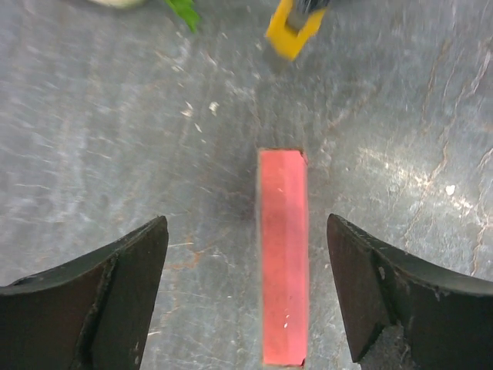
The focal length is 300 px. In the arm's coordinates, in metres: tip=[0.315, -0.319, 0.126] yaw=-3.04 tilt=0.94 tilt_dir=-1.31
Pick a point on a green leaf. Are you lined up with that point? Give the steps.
Green leaf: at (189, 15)
Spot straight below the gripper: (256, 221)
Offset right in the image ≈ -0.067 m
Offset up in the image ≈ 0.167 m
Image right, in the arm's axes = (cos(yaw), sin(yaw)) = (cos(-3.04), sin(-3.04)) = (-0.995, -0.101)
Image up, in the arm's axes = (-sin(yaw), cos(yaw)) = (0.101, -0.995)
Move = offset right × image right + offset up × image up = -0.067 × (-0.995, -0.101) + 0.167 × (0.101, -0.995) = (0.084, -0.159) m
Goal = tip + move = (0.315, -0.319) + (0.084, -0.159) = (0.399, -0.478) m
Distance to move = √(0.084² + (-0.159)²) = 0.180 m
Lined up (within 0.02 m)? 0.180 ≥ 0.02, so no
